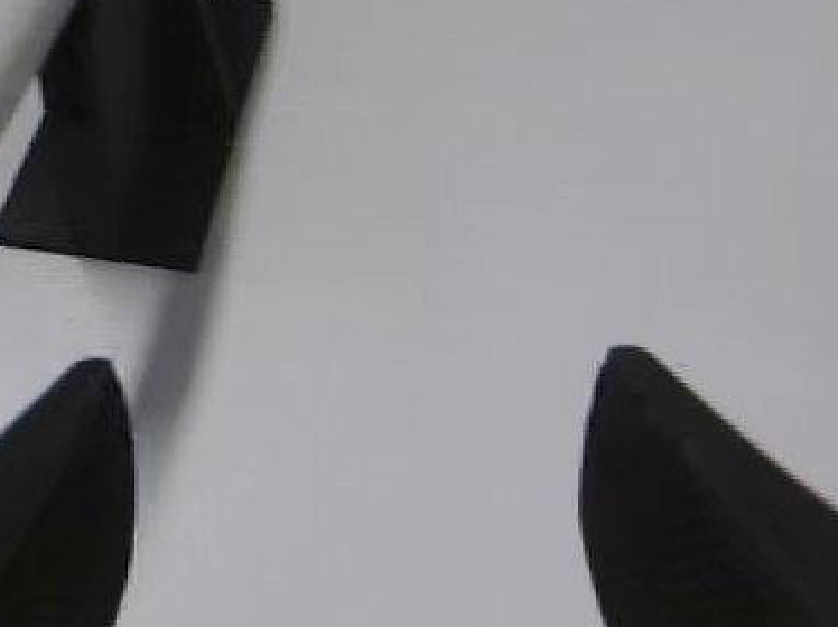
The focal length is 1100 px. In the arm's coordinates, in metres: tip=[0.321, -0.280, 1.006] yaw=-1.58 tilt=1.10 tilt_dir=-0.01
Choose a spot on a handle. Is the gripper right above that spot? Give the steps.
Handle: pixel (25, 10)
Going straight down, the gripper lands: below the image
Gap right in the image: about -0.083 m
Gap up in the image: about 0.162 m
Image right, in the arm's axes = (cos(yaw), sin(yaw)) = (cos(-1.58), sin(-1.58)) = (-0.009, -1.000)
Image up, in the arm's axes = (-sin(yaw), cos(yaw)) = (1.000, -0.009)
Move = gap right * image right + gap up * image up = -0.083 * (-0.009, -1.000) + 0.162 * (1.000, -0.009) = (0.163, 0.082) m
Goal = tip + move = (0.321, -0.280) + (0.163, 0.082) = (0.484, -0.198) m
Length of the move = sqrt(0.163^2 + 0.082^2) = 0.182 m
Lined up (within 0.02 m)? 0.182 >= 0.02, so no
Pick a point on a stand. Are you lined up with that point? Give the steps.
Stand: pixel (137, 119)
Going straight down, the gripper lands: below the image
Gap right in the image: about -0.078 m
Gap up in the image: about 0.222 m
Image right, in the arm's axes = (cos(yaw), sin(yaw)) = (cos(-1.58), sin(-1.58)) = (-0.009, -1.000)
Image up, in the arm's axes = (-sin(yaw), cos(yaw)) = (1.000, -0.009)
Move = gap right * image right + gap up * image up = -0.078 * (-0.009, -1.000) + 0.222 * (1.000, -0.009) = (0.223, 0.076) m
Goal = tip + move = (0.321, -0.280) + (0.223, 0.076) = (0.544, -0.204) m
Length of the move = sqrt(0.223^2 + 0.076^2) = 0.236 m
Lined up (within 0.02 m)? 0.236 >= 0.02, so no
